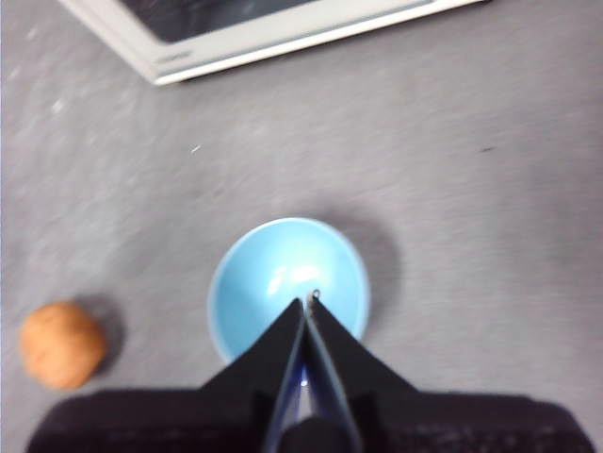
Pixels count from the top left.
How wide must the gripper open to fit around the lumpy orange-brown potato?
Options: 36.1cm | 7.9cm | 16.9cm
7.9cm

Find the depth of the blue bowl.
Options: 35.0cm | 17.6cm
35.0cm

